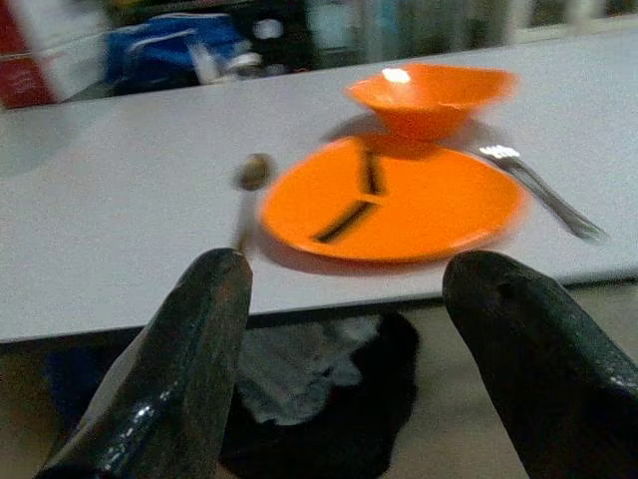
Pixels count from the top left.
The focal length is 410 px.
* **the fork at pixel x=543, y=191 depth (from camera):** 36.5 cm.
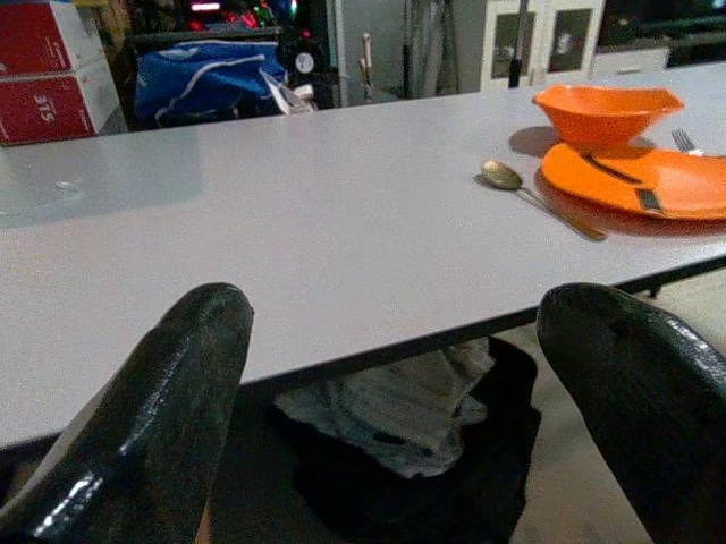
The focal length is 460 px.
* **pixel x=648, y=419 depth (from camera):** 6.9 cm.
